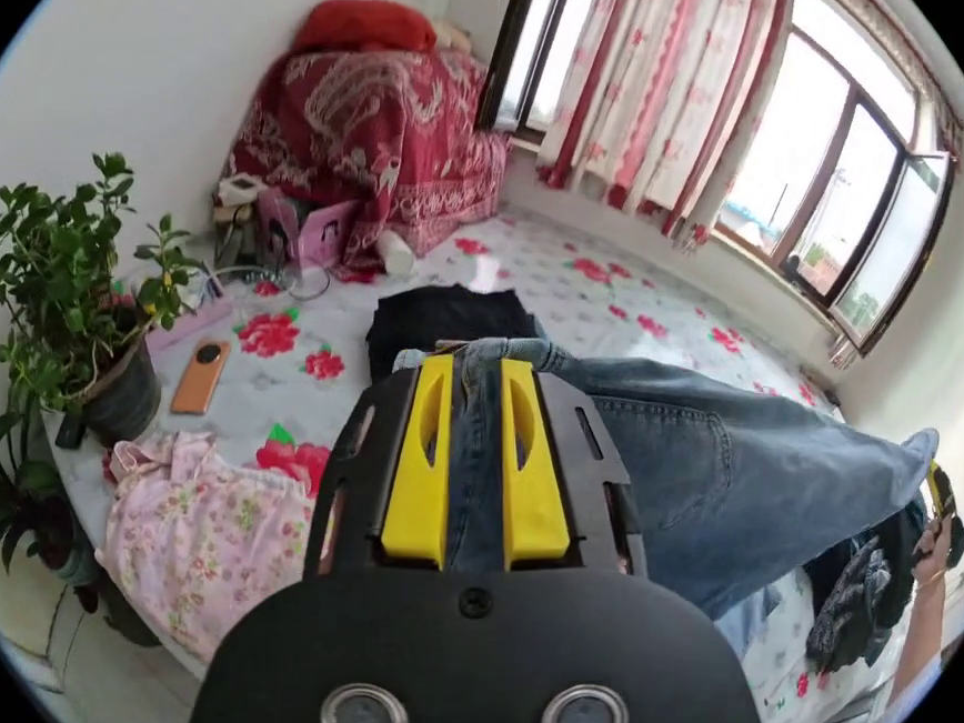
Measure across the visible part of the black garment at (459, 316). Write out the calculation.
Real span ≈ 52.0 cm
Edge pixels: (368, 342), (519, 300)
Span in pixels = √((519 − 368)² + (342 − 300)²) = 157 px
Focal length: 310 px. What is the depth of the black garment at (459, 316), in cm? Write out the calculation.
Depth = focal length × real span ÷ span in pixels = 310 × 52.0 ÷ 157 = 102.7 cm
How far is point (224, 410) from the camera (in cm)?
66.7
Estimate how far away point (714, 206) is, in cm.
175.5
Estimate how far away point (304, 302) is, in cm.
103.4
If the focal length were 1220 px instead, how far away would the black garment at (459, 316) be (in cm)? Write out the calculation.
Depth = focal length × real span ÷ span in pixels = 1220 × 52.0 ÷ 157 = 404.1 cm
